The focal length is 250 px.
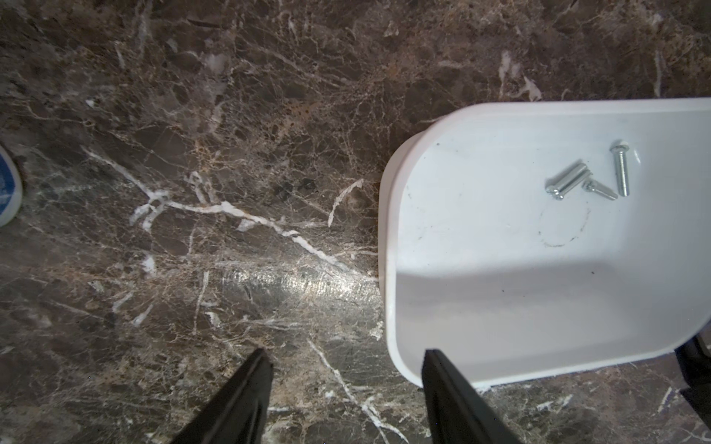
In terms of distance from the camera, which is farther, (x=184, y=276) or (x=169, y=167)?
(x=184, y=276)

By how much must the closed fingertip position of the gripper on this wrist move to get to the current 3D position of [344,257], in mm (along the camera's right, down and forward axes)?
(-2, -25, 98)

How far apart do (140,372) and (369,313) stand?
0.616 feet

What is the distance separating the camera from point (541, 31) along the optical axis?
0.545ft

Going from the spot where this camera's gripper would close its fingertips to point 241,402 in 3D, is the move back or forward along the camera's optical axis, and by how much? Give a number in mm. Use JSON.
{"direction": "back", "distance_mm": 26}

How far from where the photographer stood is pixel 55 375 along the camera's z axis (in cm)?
19.0

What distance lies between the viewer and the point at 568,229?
209 mm

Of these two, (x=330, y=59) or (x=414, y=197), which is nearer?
(x=330, y=59)

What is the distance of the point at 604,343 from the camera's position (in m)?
0.18

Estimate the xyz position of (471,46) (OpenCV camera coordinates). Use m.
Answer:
(0.081, -0.108, 0.163)

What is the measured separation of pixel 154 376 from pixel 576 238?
0.37 metres

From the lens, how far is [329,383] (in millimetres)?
225

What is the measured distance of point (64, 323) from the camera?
0.18m

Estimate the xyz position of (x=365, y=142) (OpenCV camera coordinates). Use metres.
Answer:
(0.012, -0.051, 0.171)

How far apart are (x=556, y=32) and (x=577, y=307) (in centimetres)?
19.8

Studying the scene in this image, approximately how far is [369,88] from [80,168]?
0.612 feet

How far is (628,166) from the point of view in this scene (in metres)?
0.20

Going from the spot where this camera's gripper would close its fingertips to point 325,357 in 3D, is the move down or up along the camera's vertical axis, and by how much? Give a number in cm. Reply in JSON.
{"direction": "down", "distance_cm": 6.0}

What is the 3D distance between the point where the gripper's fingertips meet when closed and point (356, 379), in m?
0.16

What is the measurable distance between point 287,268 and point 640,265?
0.29m

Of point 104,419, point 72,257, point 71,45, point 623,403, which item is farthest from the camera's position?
point 623,403

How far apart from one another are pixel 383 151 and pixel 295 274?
0.11m

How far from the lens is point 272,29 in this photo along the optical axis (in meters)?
0.15

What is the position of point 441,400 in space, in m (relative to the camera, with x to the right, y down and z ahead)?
(0.028, 0.050, 0.075)

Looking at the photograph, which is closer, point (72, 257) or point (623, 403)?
point (72, 257)

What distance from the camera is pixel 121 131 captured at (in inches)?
5.96

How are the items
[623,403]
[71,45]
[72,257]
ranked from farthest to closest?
[623,403], [72,257], [71,45]
